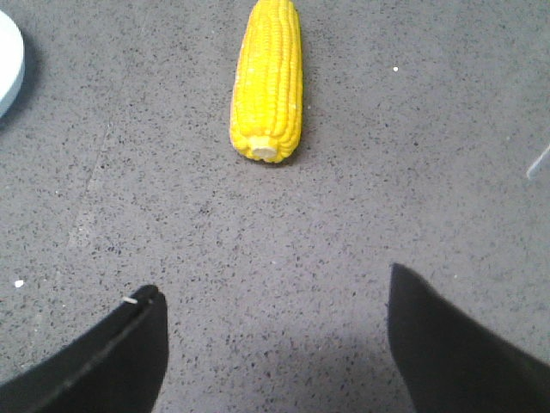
Query: What depth would a depth sensor at the camera report for the spot at pixel x=514, y=291?
Options: 184 mm | 271 mm | 588 mm | 399 mm
Result: 271 mm
Query: How far does the spot at pixel x=329, y=211 lie from the point of view of this shot?
Options: 535 mm | 295 mm | 971 mm | 163 mm
Result: 295 mm
Query: What's the camera's distance to the spot at pixel x=223, y=389?
Options: 25 mm | 112 mm | 53 mm | 236 mm
Result: 236 mm
Query: From where this photo was taken, how far away is the spot at pixel x=241, y=85?
Options: 301 mm | 171 mm
Result: 301 mm
